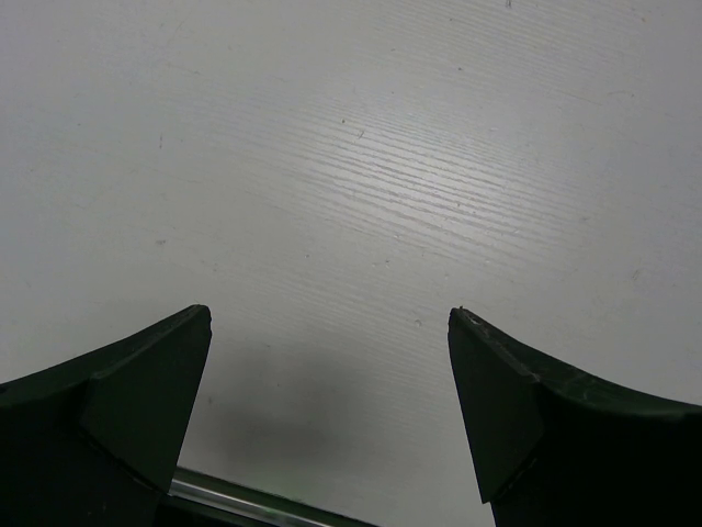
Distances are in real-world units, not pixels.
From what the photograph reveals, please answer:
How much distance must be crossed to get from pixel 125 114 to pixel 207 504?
0.255m

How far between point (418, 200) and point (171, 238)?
0.158 meters

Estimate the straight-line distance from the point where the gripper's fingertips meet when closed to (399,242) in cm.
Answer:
13.3

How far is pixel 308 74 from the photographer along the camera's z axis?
0.888 ft

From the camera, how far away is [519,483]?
0.088 m

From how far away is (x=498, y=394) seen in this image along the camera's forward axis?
0.100 m

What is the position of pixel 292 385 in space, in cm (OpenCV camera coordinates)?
(-3.2, 7.5, 27.4)

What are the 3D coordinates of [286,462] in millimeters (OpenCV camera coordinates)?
(-36, 125, 275)

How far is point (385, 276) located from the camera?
0.894 ft

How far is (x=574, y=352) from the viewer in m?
0.273

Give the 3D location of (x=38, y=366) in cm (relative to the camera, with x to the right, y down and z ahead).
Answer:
(-19.6, 6.3, 27.4)

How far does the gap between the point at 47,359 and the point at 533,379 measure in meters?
0.299

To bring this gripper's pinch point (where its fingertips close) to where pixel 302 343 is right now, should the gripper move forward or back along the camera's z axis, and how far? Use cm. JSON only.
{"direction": "forward", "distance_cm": 12.4}

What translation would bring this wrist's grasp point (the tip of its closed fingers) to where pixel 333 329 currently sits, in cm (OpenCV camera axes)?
(0.0, 2.3, 12.4)

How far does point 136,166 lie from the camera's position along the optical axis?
27.2 centimetres

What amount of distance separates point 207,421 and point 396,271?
15.4cm

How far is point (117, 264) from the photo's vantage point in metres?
0.273

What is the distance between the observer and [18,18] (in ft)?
0.889

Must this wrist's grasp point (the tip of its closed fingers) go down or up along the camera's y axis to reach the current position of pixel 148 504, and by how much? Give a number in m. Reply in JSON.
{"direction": "down", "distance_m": 0.042}

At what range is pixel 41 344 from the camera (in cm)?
27.4

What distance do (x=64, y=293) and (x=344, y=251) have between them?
182mm

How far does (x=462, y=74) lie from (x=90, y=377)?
0.267 metres
